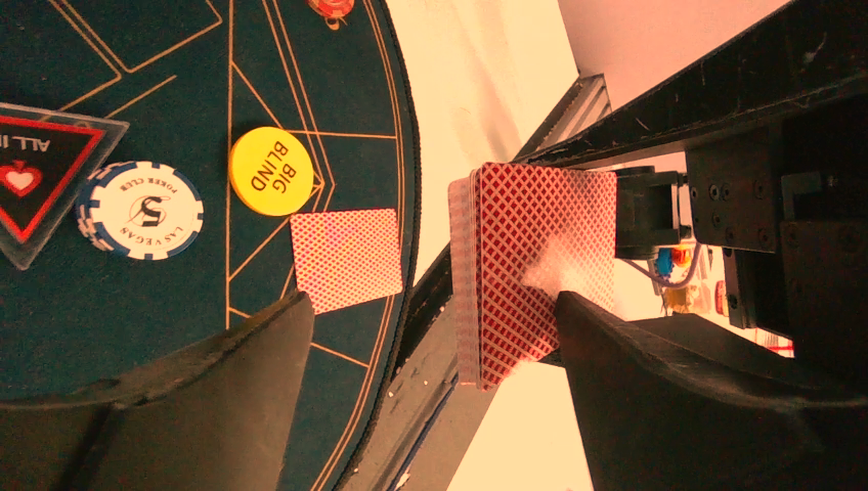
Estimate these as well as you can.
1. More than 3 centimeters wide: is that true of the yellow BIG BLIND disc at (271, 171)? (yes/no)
yes
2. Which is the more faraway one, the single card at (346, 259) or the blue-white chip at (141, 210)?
the single card
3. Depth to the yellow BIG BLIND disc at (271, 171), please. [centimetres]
approximately 24.8 centimeters
